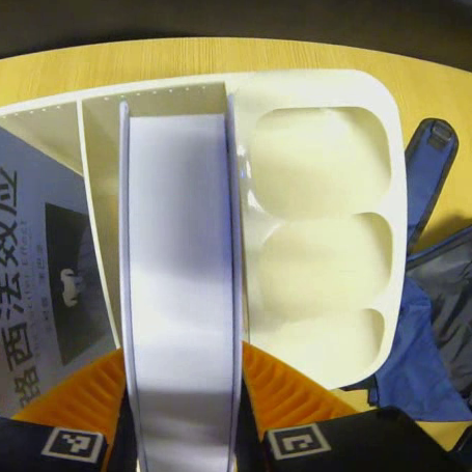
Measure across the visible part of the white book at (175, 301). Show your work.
True size ≈ 3.7 cm
Edges: (121, 303), (239, 300)
Size in the image = √((239 - 121)² + (303 - 300)²) = 118 px
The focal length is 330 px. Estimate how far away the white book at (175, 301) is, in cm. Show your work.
Depth = focal length · true size / size in the image = 330 · 3.7 / 118 = 10.3 cm
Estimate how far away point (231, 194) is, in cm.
10.2
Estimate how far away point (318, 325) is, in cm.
15.6
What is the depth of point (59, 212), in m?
0.175
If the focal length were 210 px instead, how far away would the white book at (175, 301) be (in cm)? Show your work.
Depth = focal length · true size / size in the image = 210 · 3.7 / 118 = 6.6 cm
